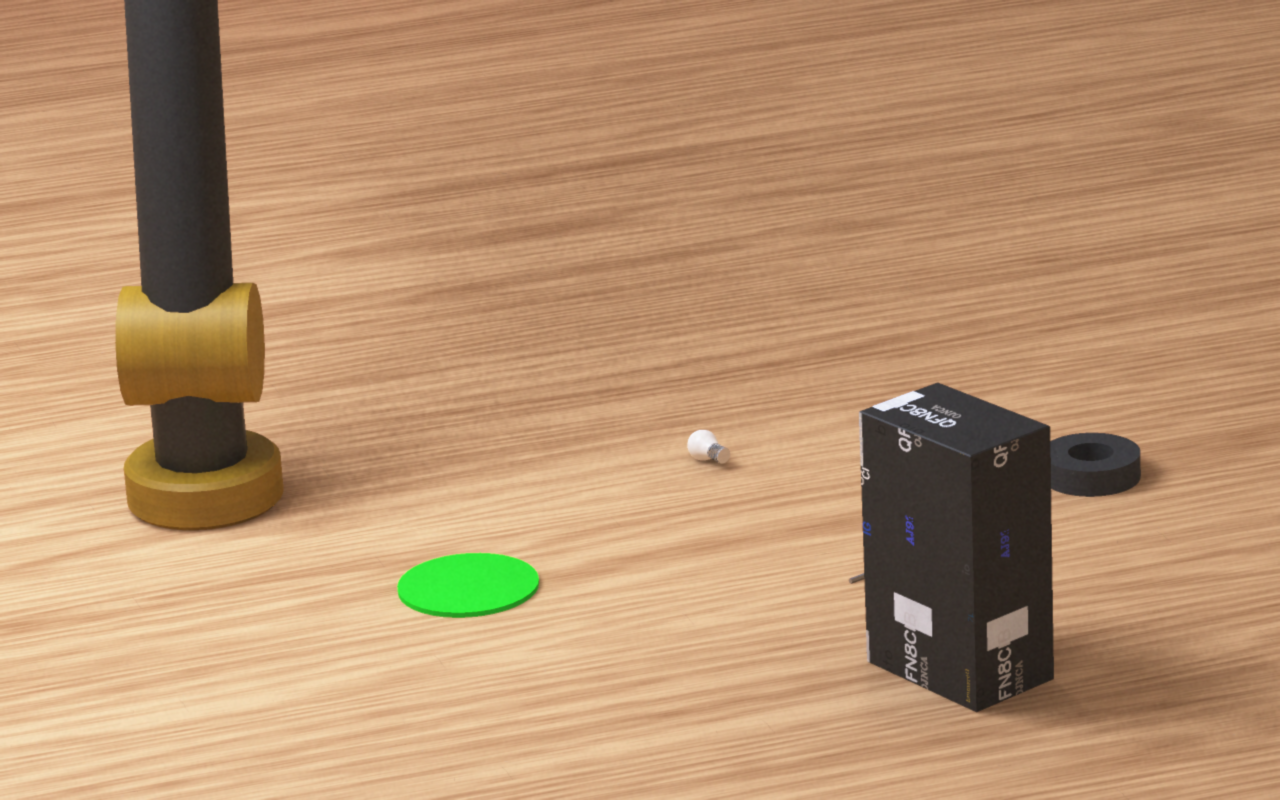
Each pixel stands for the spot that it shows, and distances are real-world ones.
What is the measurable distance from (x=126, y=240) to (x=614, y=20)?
67.1 centimetres

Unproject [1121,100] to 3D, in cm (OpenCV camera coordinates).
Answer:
(41.8, -26.0, 378.6)

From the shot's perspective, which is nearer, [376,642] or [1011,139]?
[376,642]

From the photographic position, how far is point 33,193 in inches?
145.73

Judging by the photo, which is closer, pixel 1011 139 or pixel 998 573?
pixel 998 573

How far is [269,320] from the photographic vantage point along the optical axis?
133.71 inches

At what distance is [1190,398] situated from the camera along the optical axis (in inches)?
124.36

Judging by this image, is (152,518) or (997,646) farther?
(152,518)

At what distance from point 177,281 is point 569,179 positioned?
2.398 ft

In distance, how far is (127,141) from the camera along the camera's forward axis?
381.7cm

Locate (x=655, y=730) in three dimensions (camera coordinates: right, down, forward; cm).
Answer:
(1.0, 20.5, 270.8)

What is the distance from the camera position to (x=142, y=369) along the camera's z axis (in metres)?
2.994

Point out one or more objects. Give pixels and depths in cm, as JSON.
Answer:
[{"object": "box", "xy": [957, 545], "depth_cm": 267.6}]

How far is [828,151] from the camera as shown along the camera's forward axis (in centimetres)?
370.0

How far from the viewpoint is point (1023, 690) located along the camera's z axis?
273.0cm

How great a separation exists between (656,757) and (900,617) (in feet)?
0.613

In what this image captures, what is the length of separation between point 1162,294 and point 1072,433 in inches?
11.05

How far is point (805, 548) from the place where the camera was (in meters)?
2.949
